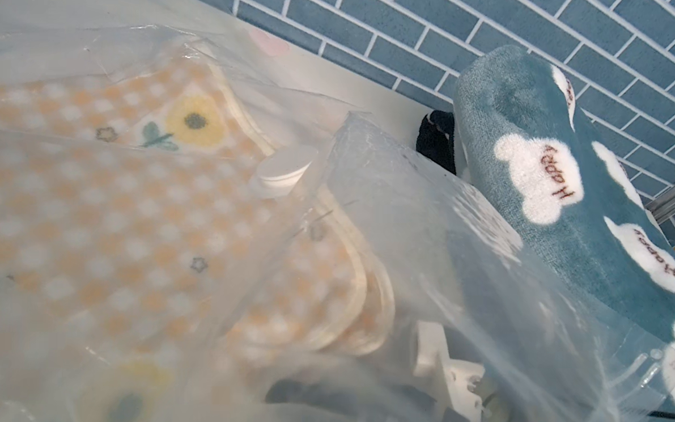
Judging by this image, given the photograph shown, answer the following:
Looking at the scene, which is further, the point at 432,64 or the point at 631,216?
the point at 432,64

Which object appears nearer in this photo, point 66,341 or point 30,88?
point 66,341

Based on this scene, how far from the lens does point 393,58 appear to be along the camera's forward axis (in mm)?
559

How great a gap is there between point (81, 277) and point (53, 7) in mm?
279

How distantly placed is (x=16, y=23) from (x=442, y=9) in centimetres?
45.0

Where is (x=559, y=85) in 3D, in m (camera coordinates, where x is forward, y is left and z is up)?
(0.318, -0.197, 0.104)

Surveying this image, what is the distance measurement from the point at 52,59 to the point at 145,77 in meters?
0.07

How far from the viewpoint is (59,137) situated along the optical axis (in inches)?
12.22

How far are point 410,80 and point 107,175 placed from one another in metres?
0.43

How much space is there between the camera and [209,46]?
44.7cm

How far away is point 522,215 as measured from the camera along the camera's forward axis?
0.942 feet

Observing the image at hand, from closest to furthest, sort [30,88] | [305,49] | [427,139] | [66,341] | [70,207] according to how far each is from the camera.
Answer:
[66,341] → [70,207] → [30,88] → [427,139] → [305,49]

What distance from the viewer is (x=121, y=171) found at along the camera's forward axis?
1.016 ft

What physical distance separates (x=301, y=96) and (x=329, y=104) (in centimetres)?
3.4

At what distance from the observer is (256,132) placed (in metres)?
0.39

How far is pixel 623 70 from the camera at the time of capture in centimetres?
54.2

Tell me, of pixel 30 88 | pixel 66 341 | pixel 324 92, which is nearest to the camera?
pixel 66 341

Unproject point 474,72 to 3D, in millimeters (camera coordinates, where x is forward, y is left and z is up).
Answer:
(321, -120, 111)

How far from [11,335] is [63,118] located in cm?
16.3

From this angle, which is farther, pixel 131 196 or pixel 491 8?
pixel 491 8

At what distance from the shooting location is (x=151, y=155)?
0.33 metres

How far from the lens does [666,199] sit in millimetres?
715

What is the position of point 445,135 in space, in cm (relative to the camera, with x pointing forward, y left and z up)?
(43.6, -12.9, 8.1)
